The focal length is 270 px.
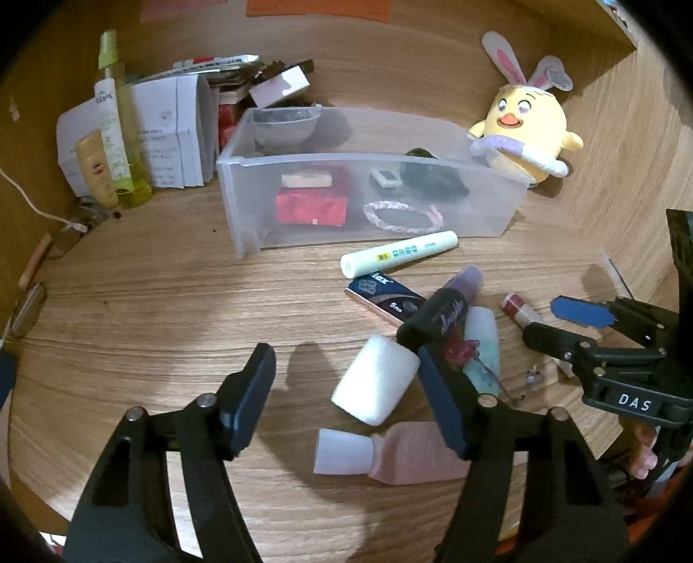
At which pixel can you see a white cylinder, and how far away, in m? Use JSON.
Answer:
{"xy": [375, 386], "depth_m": 0.099}

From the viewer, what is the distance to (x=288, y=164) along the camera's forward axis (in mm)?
142

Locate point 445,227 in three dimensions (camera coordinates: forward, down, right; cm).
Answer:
(21.5, -4.6, 8.5)

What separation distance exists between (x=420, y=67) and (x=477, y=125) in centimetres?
15.2

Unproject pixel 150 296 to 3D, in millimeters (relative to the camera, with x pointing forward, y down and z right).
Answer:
(154, 12, -142)

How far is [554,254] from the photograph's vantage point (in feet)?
0.779

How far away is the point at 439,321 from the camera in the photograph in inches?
5.18

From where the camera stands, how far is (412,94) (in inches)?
13.78

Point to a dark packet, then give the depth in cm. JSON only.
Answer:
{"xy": [386, 297], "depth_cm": 16.5}

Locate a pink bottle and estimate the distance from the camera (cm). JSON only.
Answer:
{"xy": [390, 451], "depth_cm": 9.5}

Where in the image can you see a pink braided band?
(401, 215)

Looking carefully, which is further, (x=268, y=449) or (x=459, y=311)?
(x=459, y=311)

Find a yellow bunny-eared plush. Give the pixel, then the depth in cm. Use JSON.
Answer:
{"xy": [526, 134], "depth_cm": 27.9}

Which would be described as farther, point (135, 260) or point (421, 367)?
point (135, 260)

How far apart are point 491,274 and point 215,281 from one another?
218 mm

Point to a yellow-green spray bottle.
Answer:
(114, 126)

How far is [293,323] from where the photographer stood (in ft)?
0.509

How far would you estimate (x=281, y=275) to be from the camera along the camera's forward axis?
0.592 feet

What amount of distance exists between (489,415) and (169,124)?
0.327m

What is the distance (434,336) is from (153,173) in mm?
331

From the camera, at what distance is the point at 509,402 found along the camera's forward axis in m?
0.126

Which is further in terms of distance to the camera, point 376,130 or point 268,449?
point 376,130

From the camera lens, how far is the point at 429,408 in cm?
12.5
